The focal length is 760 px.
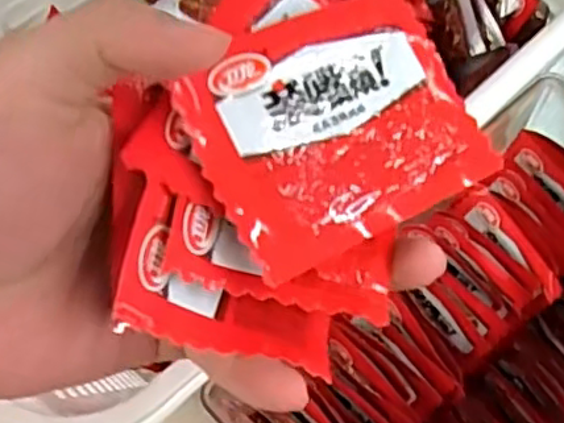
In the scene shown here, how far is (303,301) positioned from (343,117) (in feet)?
0.16

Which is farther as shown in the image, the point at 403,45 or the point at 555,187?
the point at 555,187

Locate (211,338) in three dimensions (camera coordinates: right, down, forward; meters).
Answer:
(-0.017, 0.031, 0.186)

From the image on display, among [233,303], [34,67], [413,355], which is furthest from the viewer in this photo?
[413,355]

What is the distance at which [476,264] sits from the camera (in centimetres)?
40.4

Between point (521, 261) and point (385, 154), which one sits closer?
point (385, 154)

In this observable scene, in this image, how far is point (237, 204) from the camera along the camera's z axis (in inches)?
7.23

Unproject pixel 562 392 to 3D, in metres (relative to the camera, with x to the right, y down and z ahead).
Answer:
(0.160, 0.103, 0.425)

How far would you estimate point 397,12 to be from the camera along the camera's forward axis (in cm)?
20.8

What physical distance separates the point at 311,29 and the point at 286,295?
0.07 meters

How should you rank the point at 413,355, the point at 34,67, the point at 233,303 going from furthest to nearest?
the point at 413,355, the point at 233,303, the point at 34,67

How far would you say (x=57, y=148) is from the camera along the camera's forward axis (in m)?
0.18

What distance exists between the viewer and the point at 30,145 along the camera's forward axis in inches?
7.16

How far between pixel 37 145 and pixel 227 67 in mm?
49

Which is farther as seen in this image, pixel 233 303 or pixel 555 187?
pixel 555 187

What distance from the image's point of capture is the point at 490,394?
0.42 metres

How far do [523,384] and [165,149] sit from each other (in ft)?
1.03

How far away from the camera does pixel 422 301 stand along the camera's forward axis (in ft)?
1.30

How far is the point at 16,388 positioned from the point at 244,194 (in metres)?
0.08

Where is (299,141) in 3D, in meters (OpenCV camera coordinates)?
(0.005, -0.018, 0.193)

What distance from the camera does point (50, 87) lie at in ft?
0.58

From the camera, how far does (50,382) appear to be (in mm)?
205
